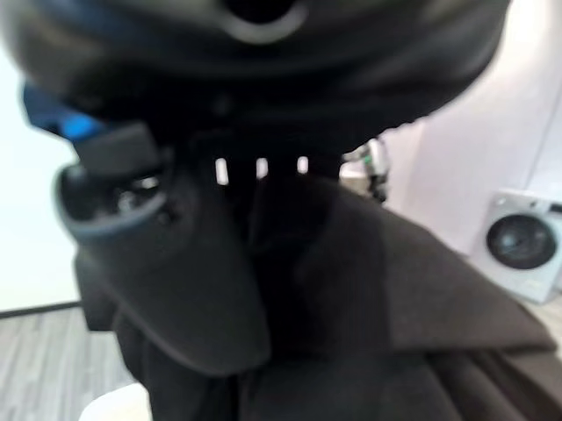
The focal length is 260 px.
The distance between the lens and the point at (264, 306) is 0.077 m.
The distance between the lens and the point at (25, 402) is 0.874 m.
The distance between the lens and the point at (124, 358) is 0.112 m.
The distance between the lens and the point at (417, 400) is 0.064 m.
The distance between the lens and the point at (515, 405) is 0.064 m.
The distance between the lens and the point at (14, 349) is 1.065 m.
